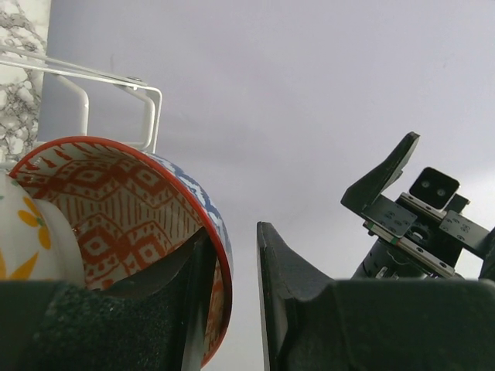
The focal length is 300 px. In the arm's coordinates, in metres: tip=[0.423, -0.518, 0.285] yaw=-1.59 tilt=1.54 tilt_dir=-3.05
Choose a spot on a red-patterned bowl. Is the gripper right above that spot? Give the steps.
Red-patterned bowl: pixel (131, 206)
Spot straight below the gripper: (36, 194)
Error right in the image ≈ -0.015 m, after correcting for the viewing angle (in raw pixels, the point is right of the landing spot)
Error up in the image ≈ -0.015 m
Image right, in the arm's axes = (cos(yaw), sin(yaw)) = (cos(-1.59), sin(-1.59)) = (-0.019, -1.000)
Image up, in the arm's axes = (-sin(yaw), cos(yaw)) = (1.000, -0.019)
Move = error right × image right + error up × image up = -0.015 × (-0.019, -1.000) + (-0.015) × (1.000, -0.019) = (-0.015, 0.015) m
Goal = tip + move = (0.423, -0.518) + (-0.015, 0.015) = (0.408, -0.503) m
Length of the move = √((-0.015)² + 0.015²) = 0.021 m
Lined up (within 0.02 m)? 0.021 ≥ 0.02, so no
